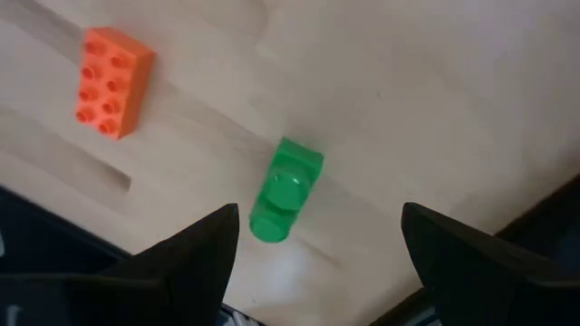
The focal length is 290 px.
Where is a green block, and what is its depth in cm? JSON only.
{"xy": [294, 168], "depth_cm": 17.6}
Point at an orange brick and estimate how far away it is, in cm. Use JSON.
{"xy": [118, 58], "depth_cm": 17.1}
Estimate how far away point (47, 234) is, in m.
0.299
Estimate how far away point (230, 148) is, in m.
0.208
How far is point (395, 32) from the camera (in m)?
0.154
